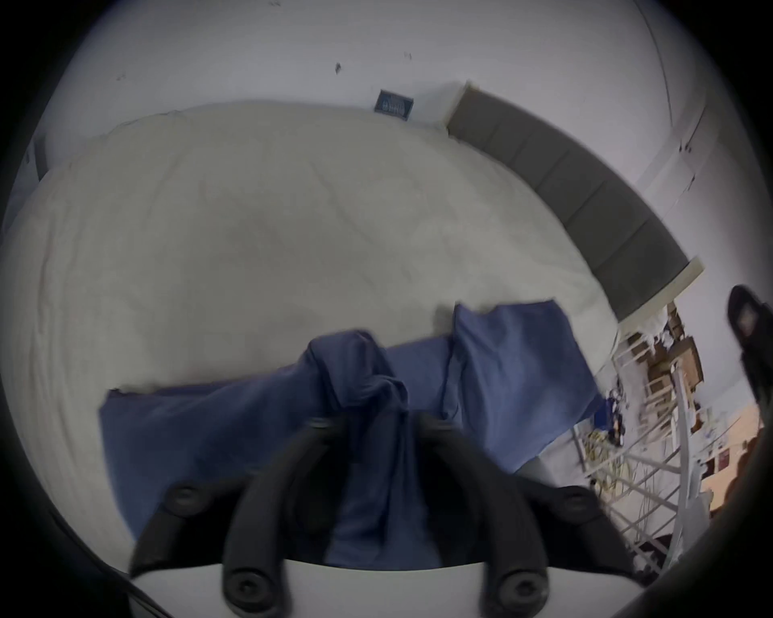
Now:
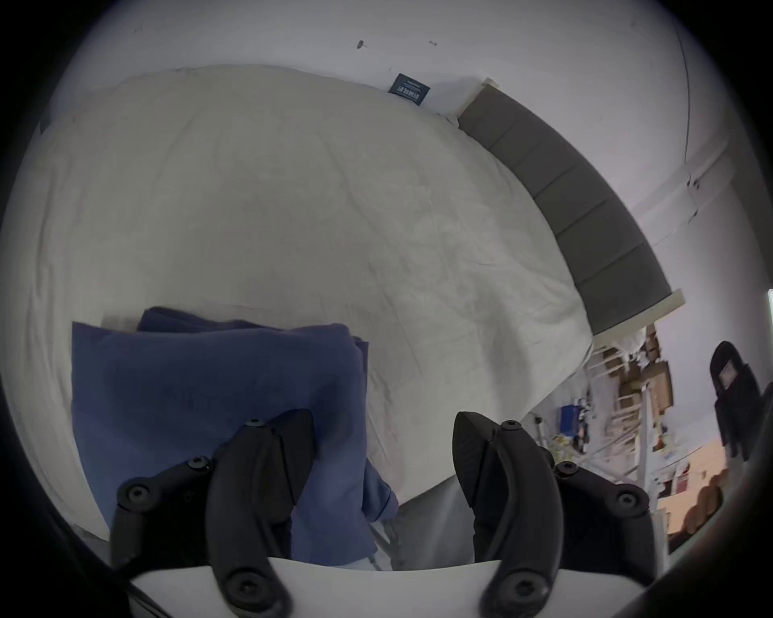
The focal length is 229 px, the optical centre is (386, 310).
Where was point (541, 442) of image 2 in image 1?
[576, 441]
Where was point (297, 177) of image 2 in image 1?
[285, 199]
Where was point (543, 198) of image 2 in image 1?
[544, 189]
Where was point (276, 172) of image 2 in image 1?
[264, 197]
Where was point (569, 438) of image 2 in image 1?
[604, 433]
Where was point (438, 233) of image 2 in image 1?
[440, 237]
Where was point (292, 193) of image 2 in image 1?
[281, 215]
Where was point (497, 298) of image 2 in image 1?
[513, 297]
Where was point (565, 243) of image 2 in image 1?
[574, 231]
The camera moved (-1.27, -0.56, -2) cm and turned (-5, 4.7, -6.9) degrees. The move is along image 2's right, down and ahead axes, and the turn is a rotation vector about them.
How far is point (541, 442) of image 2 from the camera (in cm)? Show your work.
Same point in image 1: (576, 441)
Lens distortion: too large to triangulate
Estimated depth ≈ 95.1 cm
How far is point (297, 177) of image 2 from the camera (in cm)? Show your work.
Same point in image 1: (285, 199)
Lens distortion: too large to triangulate
Estimated depth ≈ 23.3 cm
